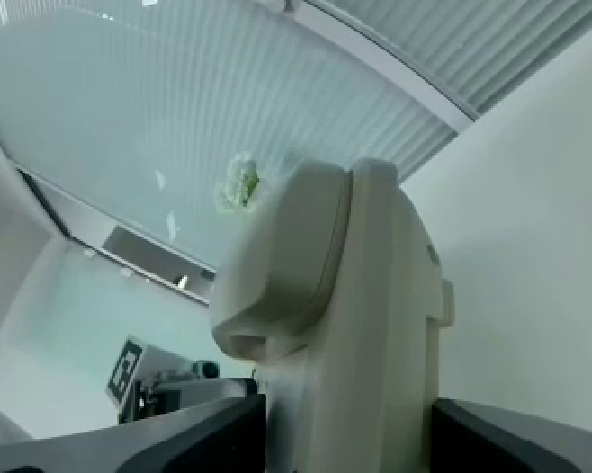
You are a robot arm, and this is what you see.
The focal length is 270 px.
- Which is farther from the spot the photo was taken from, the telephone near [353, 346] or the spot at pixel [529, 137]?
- the spot at pixel [529, 137]
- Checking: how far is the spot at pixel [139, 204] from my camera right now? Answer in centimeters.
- roughly 96.0 centimeters
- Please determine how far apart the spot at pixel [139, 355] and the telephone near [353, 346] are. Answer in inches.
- roughly 8.6 inches
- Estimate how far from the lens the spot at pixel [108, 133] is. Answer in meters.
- roughly 0.707 meters
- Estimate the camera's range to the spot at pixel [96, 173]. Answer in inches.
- roughly 35.3 inches
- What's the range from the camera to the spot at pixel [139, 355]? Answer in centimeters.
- roughly 21.1 centimeters
